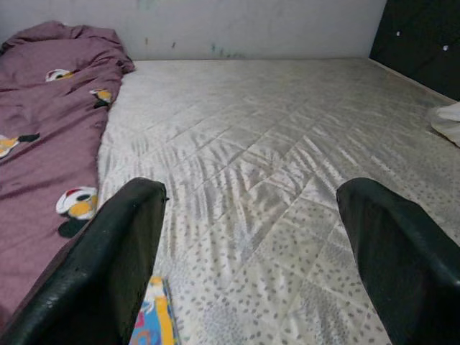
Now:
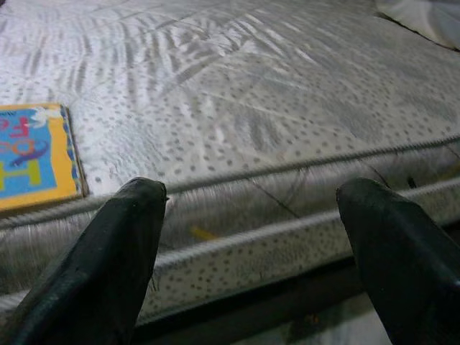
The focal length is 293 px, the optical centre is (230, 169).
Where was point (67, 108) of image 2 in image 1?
[167, 280]
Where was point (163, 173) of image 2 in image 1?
out of view
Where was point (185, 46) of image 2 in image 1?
[255, 190]
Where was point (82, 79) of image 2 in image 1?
[174, 240]
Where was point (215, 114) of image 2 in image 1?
[288, 296]
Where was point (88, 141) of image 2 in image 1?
[187, 329]
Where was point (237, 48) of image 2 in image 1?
[300, 191]
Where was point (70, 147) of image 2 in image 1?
[175, 340]
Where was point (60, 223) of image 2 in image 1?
out of view
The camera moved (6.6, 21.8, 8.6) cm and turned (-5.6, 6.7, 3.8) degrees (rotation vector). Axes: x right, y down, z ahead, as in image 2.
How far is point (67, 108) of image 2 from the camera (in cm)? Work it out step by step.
Match in image 1: (167, 280)
Lens distortion: small
Without the rotation = (167, 280) rotated by (5.6, -6.7, -3.8) degrees = (139, 256)
Disparity in y = 256 - 108 = 148 px
Pixels from centre = 256 - 169 = 87 px
Depth = (focal length * move down - pixels from centre * move ahead) / disparity = (293 * 21.8 - 87 * 8.6) / 148 = (6387.4 - 748.2) / 148 = 5639.2 / 148 = 38.1 cm
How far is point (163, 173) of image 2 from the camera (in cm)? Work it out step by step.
Match in image 1: out of view, so can't triangulate
Depth: about 29.7 cm
